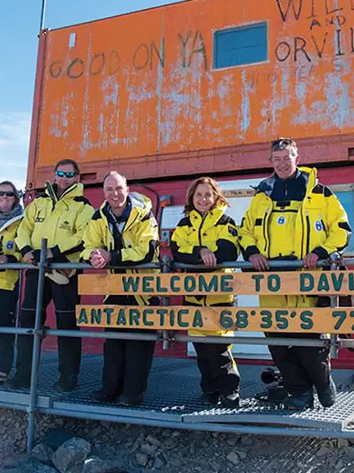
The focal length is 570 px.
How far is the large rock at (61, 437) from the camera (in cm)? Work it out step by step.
Endpoints: (45, 445), (68, 429)
True size: about 19.9 cm
Size in the image = sqrt((68 - 45)^2 + (445 - 429)^2) = 28 px
Depth = focal length * true size / size in the image = 570 * 19.9 / 28 = 405.1 cm
